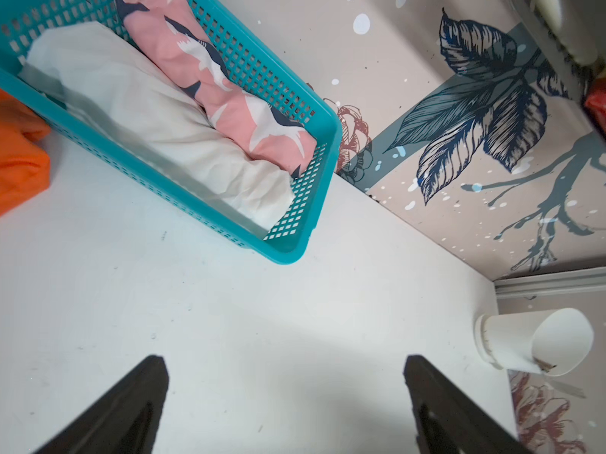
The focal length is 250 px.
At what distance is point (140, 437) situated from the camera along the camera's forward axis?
79 millimetres

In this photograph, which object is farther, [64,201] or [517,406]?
[517,406]

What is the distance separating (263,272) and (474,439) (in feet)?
1.070

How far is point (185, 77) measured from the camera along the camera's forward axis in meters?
0.314

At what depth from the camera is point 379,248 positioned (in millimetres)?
540

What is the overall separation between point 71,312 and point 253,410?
0.743ft

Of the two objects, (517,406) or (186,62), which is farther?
(517,406)

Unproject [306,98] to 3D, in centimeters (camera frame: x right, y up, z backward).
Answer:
(0.5, 18.6, -39.0)

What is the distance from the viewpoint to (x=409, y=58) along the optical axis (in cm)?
37.4

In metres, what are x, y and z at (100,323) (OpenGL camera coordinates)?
(-0.210, -0.094, -0.253)

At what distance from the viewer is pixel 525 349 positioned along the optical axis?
1.828 feet

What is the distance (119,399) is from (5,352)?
0.260m

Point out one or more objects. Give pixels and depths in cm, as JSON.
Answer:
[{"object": "teal basket", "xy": [321, 165], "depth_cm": 36.8}, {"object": "pink shark-print shorts", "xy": [239, 103], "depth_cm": 34.0}, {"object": "white shorts", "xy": [149, 117], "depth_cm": 28.3}]

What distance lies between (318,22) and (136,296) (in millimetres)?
404

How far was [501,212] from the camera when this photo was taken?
24.07 inches

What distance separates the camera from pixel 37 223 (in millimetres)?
245

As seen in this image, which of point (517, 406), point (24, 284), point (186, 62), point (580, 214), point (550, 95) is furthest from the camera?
point (517, 406)

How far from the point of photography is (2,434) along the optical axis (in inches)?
7.81
